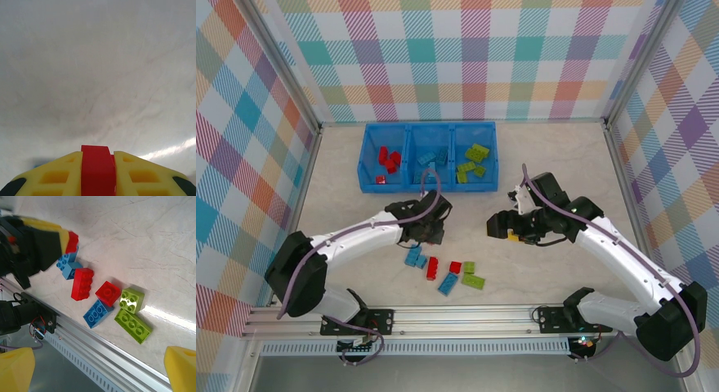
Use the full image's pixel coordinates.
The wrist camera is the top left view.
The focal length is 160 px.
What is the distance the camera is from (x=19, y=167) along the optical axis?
0.538 feet

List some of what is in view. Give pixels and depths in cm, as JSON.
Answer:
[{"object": "red brick", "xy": [98, 173], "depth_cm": 7.9}]

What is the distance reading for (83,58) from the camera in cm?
16.2

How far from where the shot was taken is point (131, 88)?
0.165m

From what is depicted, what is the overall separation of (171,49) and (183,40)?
0.016 m

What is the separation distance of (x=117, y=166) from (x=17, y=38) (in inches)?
5.99

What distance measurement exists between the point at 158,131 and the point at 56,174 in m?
0.126

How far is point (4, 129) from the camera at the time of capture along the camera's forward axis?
0.162 m

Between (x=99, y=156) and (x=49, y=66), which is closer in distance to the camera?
(x=99, y=156)

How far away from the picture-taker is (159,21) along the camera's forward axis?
0.163 m

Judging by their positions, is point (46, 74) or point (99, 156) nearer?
point (99, 156)

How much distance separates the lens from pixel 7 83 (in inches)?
6.31

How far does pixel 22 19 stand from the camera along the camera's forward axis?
15.8cm

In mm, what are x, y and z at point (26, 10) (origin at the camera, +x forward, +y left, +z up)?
(158, 69, 86)

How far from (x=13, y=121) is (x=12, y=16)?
0.102 meters

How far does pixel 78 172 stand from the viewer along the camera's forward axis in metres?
0.067

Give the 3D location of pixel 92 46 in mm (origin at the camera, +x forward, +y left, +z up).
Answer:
(162, 6, 51)
